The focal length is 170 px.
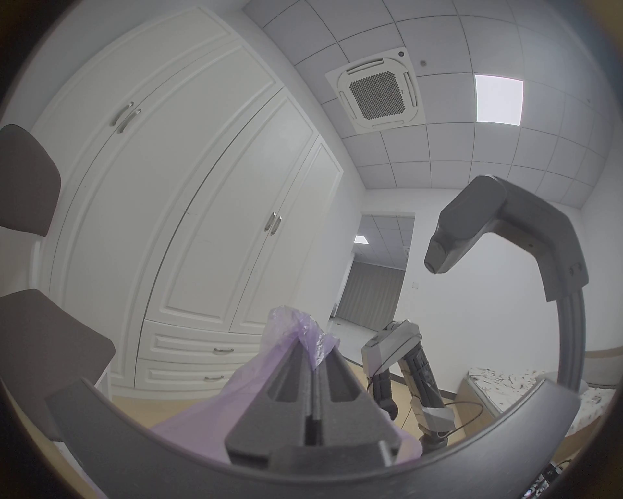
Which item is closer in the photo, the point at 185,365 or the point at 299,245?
the point at 185,365

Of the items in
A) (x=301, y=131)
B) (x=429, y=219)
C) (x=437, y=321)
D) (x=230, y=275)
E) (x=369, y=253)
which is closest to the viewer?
(x=230, y=275)

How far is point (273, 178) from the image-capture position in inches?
32.46

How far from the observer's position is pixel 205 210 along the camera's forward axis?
594 mm

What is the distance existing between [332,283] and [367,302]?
12.579 ft

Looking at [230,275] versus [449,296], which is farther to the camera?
[449,296]

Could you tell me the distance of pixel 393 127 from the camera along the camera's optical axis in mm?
1666

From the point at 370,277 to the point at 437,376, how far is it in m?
4.652

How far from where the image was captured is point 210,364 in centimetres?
65.6

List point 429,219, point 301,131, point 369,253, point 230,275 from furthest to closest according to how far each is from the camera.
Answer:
point 369,253, point 429,219, point 301,131, point 230,275

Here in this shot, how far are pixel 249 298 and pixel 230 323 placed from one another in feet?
0.506

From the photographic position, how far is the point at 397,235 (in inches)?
167.99

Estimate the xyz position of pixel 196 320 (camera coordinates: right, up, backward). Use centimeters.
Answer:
(-49.4, -30.4, -60.9)

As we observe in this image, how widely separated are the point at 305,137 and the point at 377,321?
6.351 metres

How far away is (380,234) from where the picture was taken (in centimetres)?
458.2

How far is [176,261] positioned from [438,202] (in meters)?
3.116

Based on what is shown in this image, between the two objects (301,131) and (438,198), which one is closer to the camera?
(301,131)

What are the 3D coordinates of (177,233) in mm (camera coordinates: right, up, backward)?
(-497, 64, -522)

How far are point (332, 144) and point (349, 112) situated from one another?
0.485m

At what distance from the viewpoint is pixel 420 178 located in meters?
2.271

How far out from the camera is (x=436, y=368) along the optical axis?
1.519 meters

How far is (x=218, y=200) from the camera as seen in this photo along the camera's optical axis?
2.063 feet

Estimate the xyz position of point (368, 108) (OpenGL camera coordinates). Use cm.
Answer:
(67.1, 166.4, -154.1)
